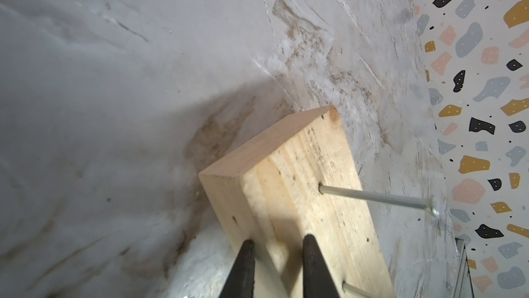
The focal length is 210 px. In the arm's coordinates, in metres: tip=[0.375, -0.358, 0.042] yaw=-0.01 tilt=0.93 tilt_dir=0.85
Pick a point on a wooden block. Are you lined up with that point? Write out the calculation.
Wooden block: at (270, 205)
Spot straight below the gripper: (270, 250)
Gap right in the image ≈ -0.009 m
Gap up in the image ≈ 0.020 m
Image right, in the arm's axes = (cos(yaw), sin(yaw)) = (cos(-0.01), sin(-0.01)) = (1.000, -0.010)
Image up, in the arm's axes = (-sin(yaw), cos(yaw)) = (0.010, 1.000)
Move = gap right × image right + gap up × image up = -0.009 × (1.000, -0.010) + 0.020 × (0.010, 1.000) = (-0.009, 0.020) m
Target = tip + move = (0.375, -0.358) + (-0.009, 0.020) = (0.366, -0.338) m
Length of the move = √((-0.009)² + 0.020²) = 0.022 m
Lined up (within 0.02 m)? 0.022 ≥ 0.02, so no
